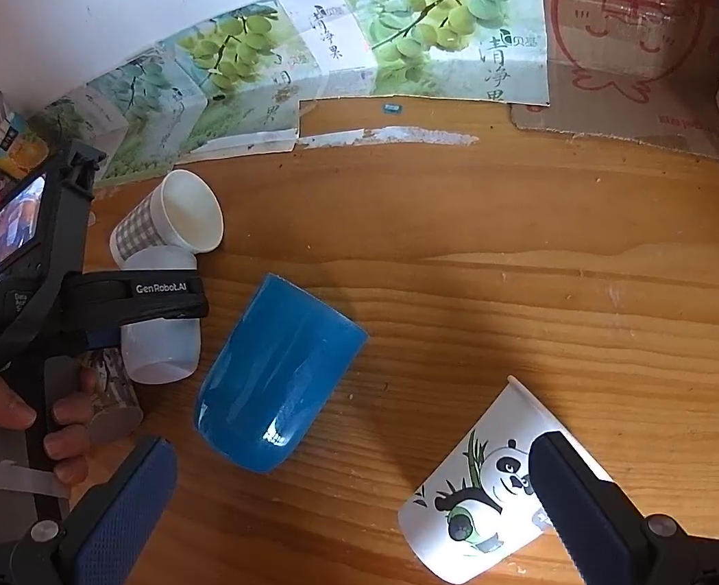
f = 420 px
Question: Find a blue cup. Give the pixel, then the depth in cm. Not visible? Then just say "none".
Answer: (x=273, y=371), 21 cm

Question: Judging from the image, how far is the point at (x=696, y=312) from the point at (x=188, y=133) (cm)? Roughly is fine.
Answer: 50 cm

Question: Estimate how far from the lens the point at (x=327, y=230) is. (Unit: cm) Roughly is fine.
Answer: 30 cm

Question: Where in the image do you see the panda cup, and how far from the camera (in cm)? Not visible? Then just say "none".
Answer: (x=492, y=503), 15 cm

